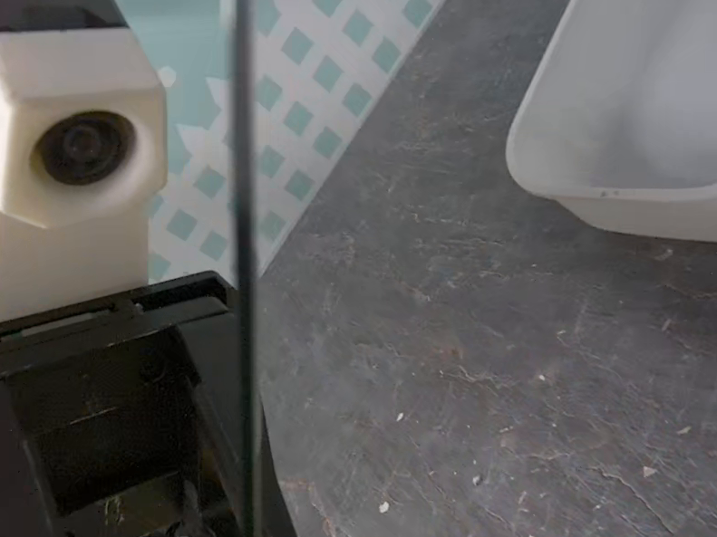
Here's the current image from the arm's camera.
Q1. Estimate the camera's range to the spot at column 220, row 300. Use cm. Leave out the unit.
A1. 18.7

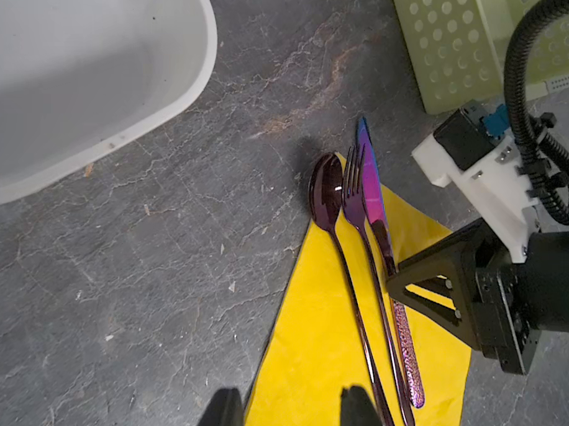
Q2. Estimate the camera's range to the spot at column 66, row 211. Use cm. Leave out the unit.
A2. 23.4

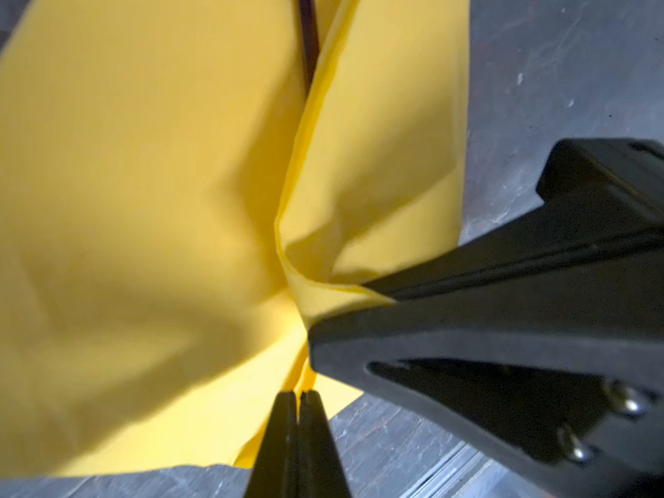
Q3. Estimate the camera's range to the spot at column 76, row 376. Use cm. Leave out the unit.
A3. 7.6

